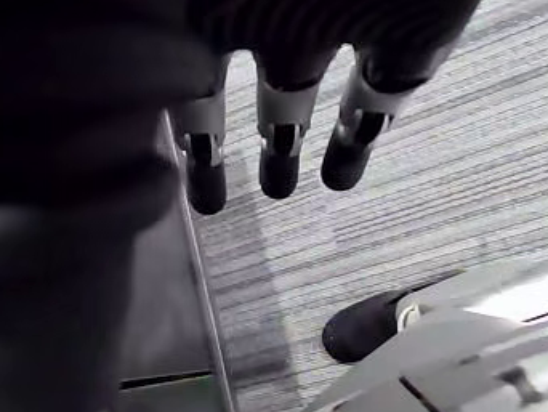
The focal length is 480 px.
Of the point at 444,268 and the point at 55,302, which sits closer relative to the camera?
the point at 55,302

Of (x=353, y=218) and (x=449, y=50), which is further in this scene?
(x=353, y=218)

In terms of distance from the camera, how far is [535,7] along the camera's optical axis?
27.54 inches

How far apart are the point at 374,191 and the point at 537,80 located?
0.764ft

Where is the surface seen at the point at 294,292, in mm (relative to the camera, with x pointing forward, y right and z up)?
(694, 30, -125)

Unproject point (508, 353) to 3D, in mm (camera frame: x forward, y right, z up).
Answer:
(151, 71, -45)

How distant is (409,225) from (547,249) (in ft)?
0.538

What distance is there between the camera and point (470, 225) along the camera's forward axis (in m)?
0.665

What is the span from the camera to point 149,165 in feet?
0.217

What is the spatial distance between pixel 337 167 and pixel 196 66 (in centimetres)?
12.7

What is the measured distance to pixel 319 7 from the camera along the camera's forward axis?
0.082 metres

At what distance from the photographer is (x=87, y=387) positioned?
6.5 centimetres

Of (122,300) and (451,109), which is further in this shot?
(451,109)

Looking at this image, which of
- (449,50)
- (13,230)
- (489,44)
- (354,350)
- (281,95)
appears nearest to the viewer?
(13,230)

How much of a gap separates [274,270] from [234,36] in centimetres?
63.6

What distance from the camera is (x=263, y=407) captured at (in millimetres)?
673

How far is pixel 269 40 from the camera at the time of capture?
0.089m

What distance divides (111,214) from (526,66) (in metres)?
0.730

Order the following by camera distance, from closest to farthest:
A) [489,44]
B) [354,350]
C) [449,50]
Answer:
[449,50], [354,350], [489,44]

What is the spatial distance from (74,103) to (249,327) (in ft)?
2.208

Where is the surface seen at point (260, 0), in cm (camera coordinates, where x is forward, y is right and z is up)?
(7.6, -0.2, 2.9)

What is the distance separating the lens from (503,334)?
0.177 meters

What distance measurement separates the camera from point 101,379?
2.66 inches
